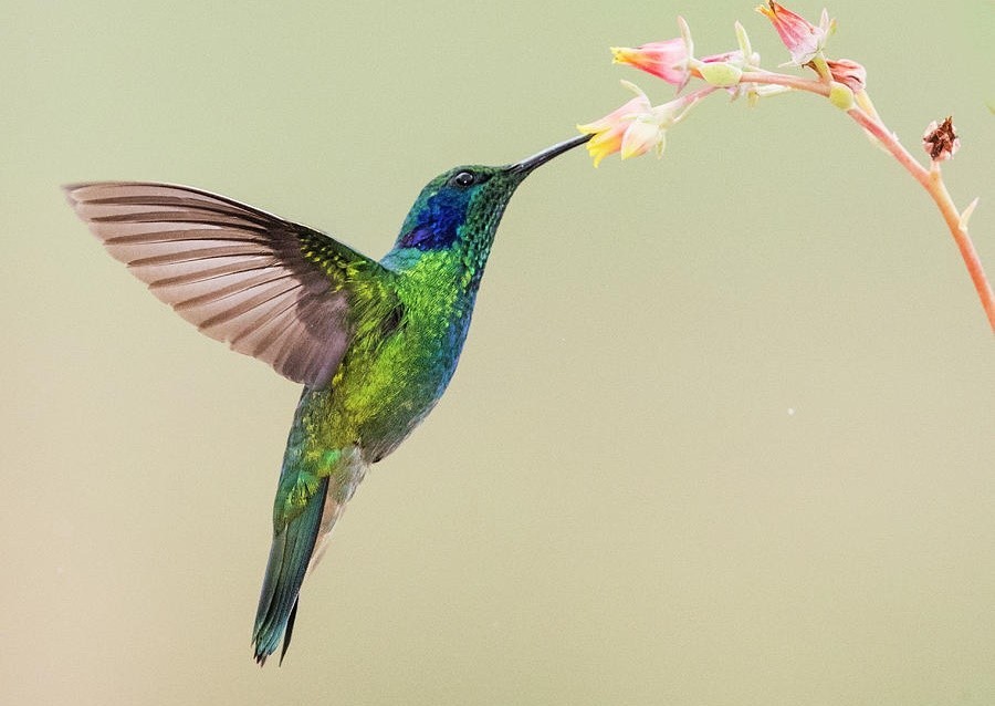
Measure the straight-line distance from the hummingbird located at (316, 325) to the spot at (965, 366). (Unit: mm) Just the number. 198
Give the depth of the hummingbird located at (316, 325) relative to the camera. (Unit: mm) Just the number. 300
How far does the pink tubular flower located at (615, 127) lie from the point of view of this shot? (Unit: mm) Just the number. 264
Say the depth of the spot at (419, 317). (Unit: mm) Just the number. 303
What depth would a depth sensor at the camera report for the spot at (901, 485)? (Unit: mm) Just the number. 426
